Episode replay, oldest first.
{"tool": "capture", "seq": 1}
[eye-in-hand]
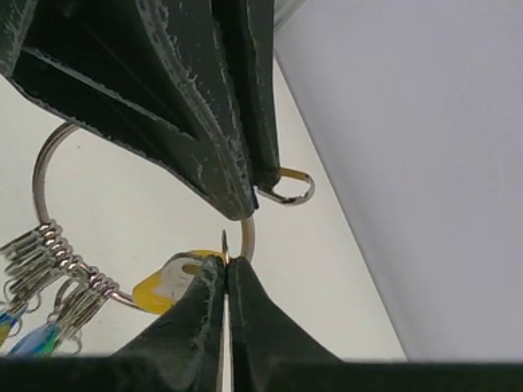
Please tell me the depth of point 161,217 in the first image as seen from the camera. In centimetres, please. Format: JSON {"value_cm": 57.3}
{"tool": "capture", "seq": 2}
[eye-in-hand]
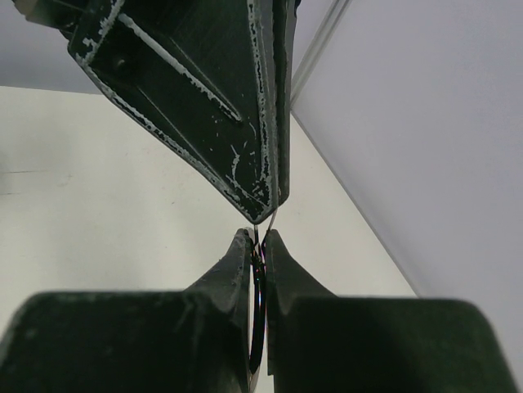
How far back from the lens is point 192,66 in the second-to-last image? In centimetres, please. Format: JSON {"value_cm": 11.2}
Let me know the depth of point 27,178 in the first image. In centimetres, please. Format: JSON {"value_cm": 48.6}
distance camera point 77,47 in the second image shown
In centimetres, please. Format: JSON {"value_cm": 10.3}
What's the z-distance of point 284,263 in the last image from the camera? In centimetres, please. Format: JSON {"value_cm": 10.1}
